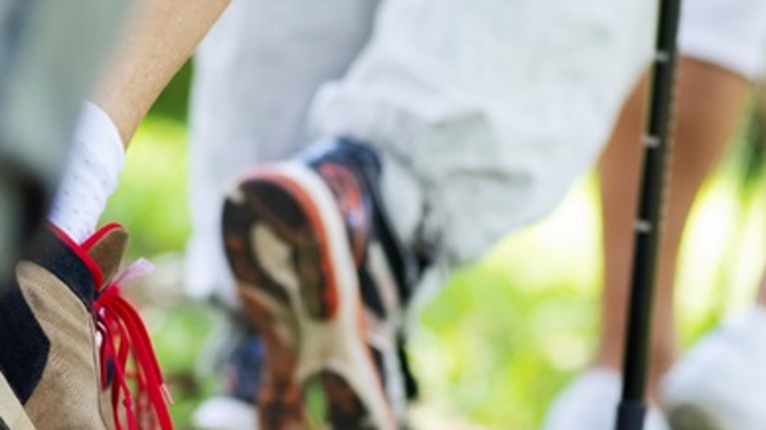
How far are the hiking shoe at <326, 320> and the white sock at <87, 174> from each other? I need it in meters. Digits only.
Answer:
0.34
